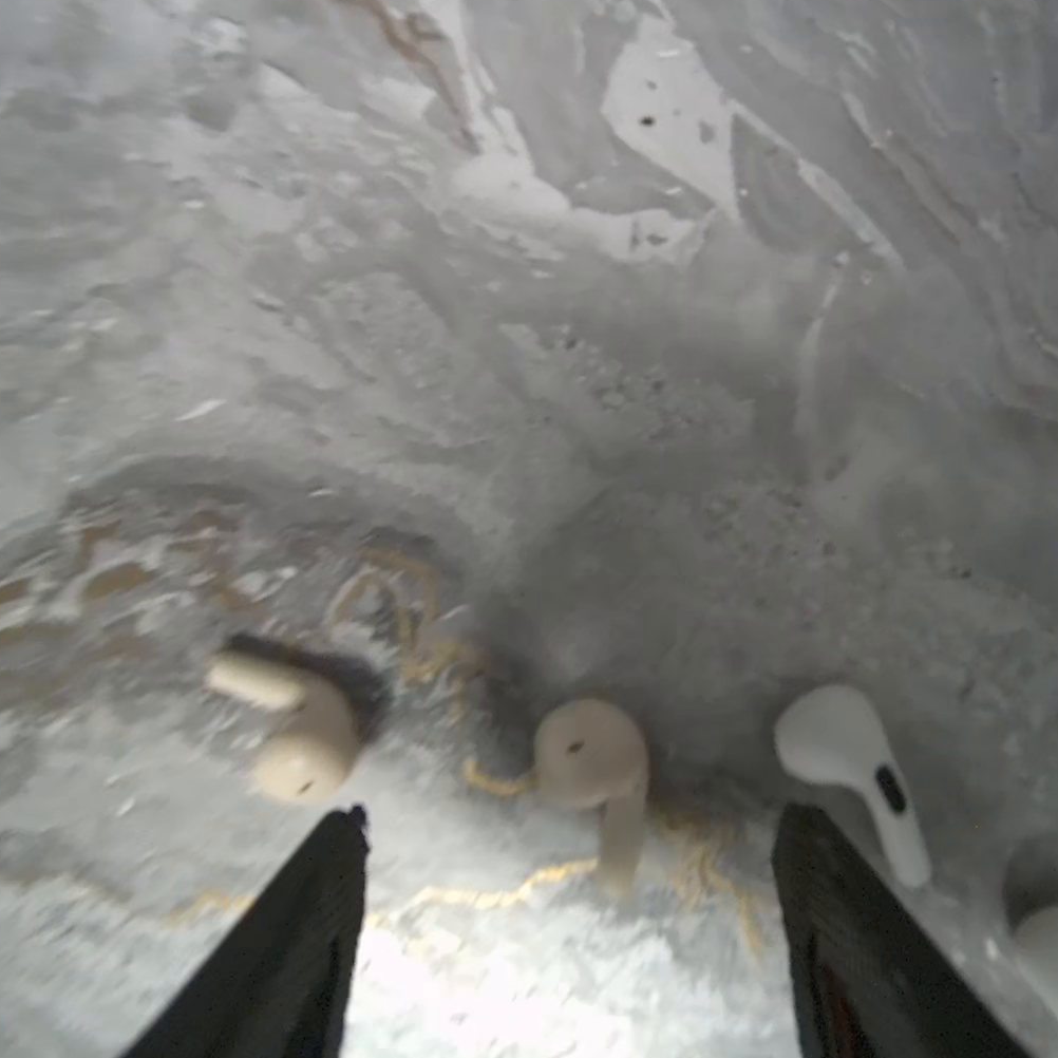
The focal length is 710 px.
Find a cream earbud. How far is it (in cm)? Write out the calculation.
Location: (589, 764)
Edge pixels: (536, 792), (648, 798)
Size in the image = √((648 − 536)² + (798 − 792)²) = 112 px
True size ≈ 1.9 cm
Distance = focal length × true size ÷ size in the image = 710 × 1.9 ÷ 112 = 12.0 cm
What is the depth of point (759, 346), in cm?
12.5
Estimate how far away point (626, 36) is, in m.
0.130
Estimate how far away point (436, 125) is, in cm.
13.3
